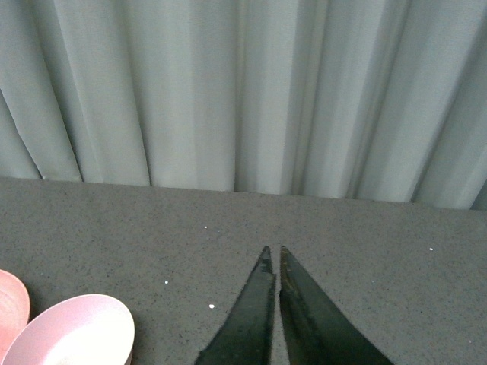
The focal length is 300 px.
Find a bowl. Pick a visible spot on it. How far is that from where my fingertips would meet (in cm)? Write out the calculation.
Where the fingertips would meet: pixel (267, 254), depth ≈ 10.0 cm
Bowl: pixel (88, 328), depth ≈ 35.0 cm
Ahead = object depth - fingertip depth = 35.0 - 10.0 = 25.0 cm
Right of the fingertips ≈ -18.9 cm
Down from the fingertips ≈ 14.4 cm
Distance = sqrt(ahead^2 + right^2 + down^2) = sqrt(25.0^2 + (-18.9)^2 + 14.4^2) = 34.5 cm
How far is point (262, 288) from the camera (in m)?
0.08
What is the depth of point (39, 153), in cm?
58.6
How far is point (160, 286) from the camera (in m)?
0.42
